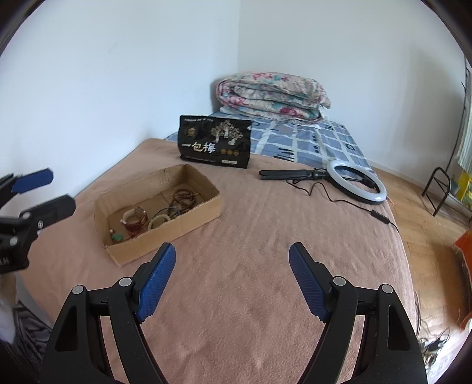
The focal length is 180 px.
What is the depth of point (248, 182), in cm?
50.9
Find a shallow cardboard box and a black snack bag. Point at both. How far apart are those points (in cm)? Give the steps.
Shallow cardboard box: pixel (177, 227), depth ≈ 32.8 cm
Black snack bag: pixel (215, 142), depth ≈ 54.4 cm
Difference in the image plane ≈ 23.2 cm
Depth difference = 54.4 - 32.8 = 21.6 cm
Straight-line distance = √(difference in the image plane² + depth difference²) = √(23.2² + 21.6²) = 31.7 cm
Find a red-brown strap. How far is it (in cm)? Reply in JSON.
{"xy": [136, 220], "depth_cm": 37.2}
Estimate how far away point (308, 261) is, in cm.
9.0
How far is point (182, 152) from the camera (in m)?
0.577
